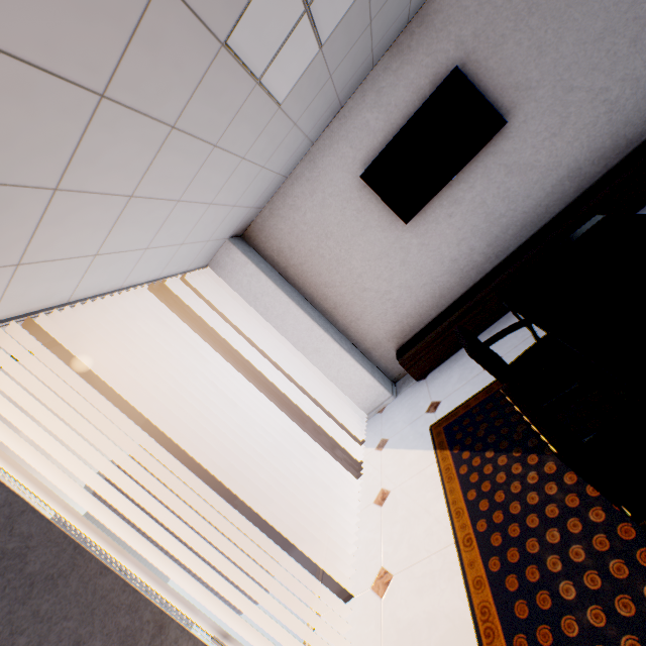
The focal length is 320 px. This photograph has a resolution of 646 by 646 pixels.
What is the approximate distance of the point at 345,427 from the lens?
15.1 feet

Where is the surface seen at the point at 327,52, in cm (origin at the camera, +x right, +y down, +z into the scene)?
(4, -215, 257)

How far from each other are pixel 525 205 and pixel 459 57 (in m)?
1.75

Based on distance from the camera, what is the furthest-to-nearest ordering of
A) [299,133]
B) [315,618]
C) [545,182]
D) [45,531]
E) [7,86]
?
[545,182] → [299,133] → [315,618] → [45,531] → [7,86]

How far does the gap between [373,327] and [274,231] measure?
6.20 ft

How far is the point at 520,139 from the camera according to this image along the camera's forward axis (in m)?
3.57

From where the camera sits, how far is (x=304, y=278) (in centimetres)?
446

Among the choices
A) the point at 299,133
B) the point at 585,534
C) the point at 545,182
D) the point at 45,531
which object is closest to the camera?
the point at 45,531

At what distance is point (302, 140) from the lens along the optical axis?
3.55 meters

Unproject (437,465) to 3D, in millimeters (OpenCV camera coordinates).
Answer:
(966, 1204, 2723)

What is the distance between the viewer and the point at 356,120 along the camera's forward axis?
3783 mm

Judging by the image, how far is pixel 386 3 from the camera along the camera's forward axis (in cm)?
272

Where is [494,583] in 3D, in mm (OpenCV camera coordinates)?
(912, 1391, 1722)

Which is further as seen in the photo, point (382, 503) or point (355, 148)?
point (355, 148)

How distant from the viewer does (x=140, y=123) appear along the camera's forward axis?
1.65 m

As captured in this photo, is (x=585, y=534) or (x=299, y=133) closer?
(x=585, y=534)

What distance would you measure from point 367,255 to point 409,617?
349 centimetres

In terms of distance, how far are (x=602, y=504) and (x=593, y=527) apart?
0.42ft

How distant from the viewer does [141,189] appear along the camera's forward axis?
2043 millimetres

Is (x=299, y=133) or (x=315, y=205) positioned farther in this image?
(x=315, y=205)

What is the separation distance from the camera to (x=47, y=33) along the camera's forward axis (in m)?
1.07

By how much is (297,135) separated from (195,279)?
7.08 ft

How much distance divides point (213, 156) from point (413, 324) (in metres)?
3.12
